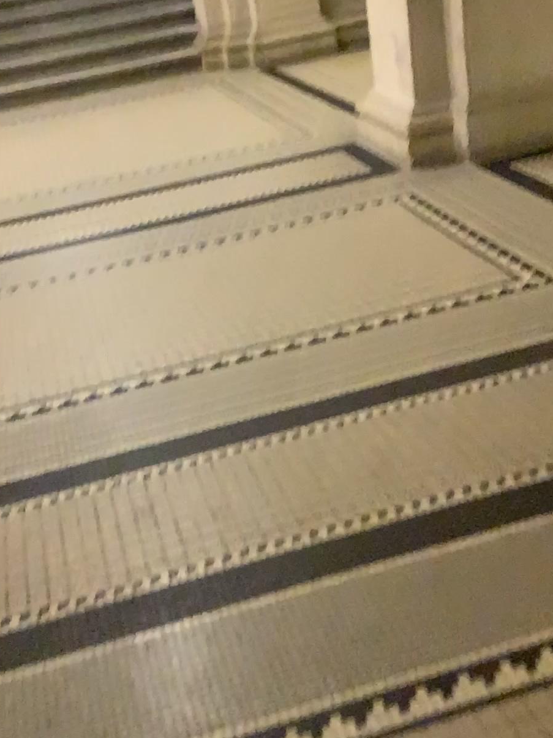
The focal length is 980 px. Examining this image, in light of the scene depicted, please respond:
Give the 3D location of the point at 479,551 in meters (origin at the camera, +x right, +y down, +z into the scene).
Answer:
(0.42, 0.38, 2.12)

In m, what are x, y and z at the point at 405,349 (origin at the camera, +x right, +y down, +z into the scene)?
(0.40, -0.06, 3.03)

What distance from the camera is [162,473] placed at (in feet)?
8.40

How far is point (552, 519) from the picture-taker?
2183mm

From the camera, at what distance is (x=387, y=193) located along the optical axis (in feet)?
14.7

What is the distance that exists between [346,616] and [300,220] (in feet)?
8.44

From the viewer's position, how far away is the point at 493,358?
2889mm

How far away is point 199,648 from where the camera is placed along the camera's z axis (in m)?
1.96

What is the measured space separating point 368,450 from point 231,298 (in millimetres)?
1211

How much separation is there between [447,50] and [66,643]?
331 centimetres

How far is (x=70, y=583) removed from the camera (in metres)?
2.20

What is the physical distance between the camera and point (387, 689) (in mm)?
1807

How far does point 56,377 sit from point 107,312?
505mm

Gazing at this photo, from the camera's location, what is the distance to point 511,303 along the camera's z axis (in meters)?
3.23

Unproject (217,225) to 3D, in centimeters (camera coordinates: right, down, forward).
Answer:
(-27, -65, 441)

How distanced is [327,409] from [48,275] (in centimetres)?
182

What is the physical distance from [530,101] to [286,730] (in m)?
3.53

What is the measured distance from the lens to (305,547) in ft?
7.24
